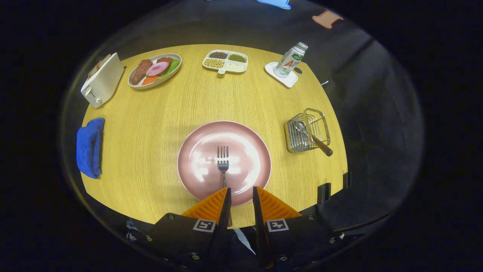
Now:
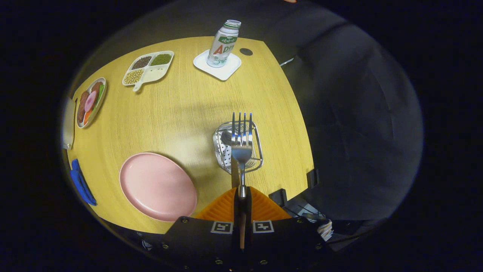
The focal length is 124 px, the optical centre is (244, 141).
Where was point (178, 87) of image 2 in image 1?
[256, 83]
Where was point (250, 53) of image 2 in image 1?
[301, 71]
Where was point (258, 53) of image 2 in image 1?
[305, 73]
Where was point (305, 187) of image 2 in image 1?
[341, 187]
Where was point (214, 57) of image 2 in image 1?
[284, 68]
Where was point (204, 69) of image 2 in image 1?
[273, 75]
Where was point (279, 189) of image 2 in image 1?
[325, 183]
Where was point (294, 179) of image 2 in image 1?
[335, 177]
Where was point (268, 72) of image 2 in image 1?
[315, 89]
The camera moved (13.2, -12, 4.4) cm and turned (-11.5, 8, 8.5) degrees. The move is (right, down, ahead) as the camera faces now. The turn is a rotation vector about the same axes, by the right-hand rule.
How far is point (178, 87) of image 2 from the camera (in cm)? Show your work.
In image 1: (256, 83)
Lens distortion: too large to triangulate
Estimated depth ≈ 27.2 cm
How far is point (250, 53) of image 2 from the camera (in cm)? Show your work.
In image 1: (301, 71)
Lens distortion: too large to triangulate
Estimated depth ≈ 38.8 cm
